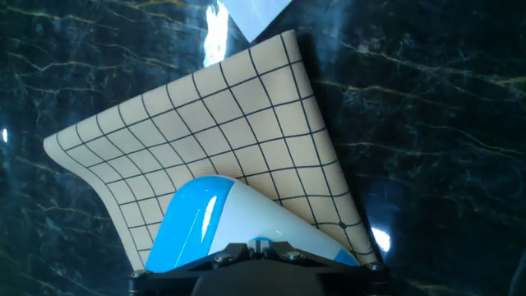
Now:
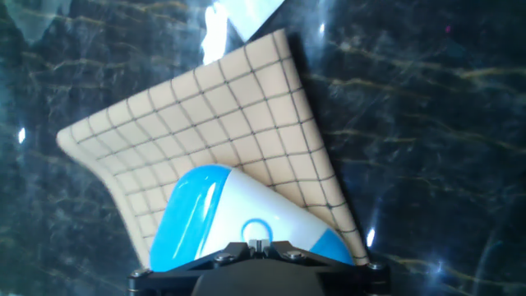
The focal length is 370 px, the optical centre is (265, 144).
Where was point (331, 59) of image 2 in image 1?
[346, 64]
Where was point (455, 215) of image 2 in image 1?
[484, 238]
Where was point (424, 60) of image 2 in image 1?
[452, 65]
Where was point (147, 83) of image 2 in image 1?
[141, 87]
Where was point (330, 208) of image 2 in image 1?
[344, 227]
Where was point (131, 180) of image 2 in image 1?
[125, 190]
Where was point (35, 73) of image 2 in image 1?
[21, 75]
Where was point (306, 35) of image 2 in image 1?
[318, 37]
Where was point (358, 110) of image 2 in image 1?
[377, 120]
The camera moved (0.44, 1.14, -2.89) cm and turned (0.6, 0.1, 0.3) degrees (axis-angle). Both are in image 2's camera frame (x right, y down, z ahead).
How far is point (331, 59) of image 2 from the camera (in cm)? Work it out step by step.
In image 1: (346, 64)
Lens distortion: small
Corrected for the turn = (346, 64) rotated by (-0.6, -0.1, -0.3) degrees = (345, 68)
Shift in x = 345 − 331 = 14 px
Pixels from centre = 345 − 265 = 80 px
Depth = (focal length × move right − pixels from centre × move ahead) / shift = (370 × 0.44 − 80 × (-2.89)) / 14 = (162.8 − (-231.2)) / 14 = 394 / 14 = 28.1 cm
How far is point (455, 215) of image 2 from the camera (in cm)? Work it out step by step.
In image 1: (484, 238)
Lens distortion: small
Corrected for the turn = (484, 238) rotated by (-0.6, -0.1, -0.3) degrees = (484, 241)
Shift in x = 484 − 455 = 29 px
Pixels from centre = 484 − 265 = 219 px
Depth = (focal length × move right − pixels from centre × move ahead) / shift = (370 × 0.44 − 219 × (-2.89)) / 29 = (162.8 − (-632.91)) / 29 = 795.71 / 29 = 27.4 cm
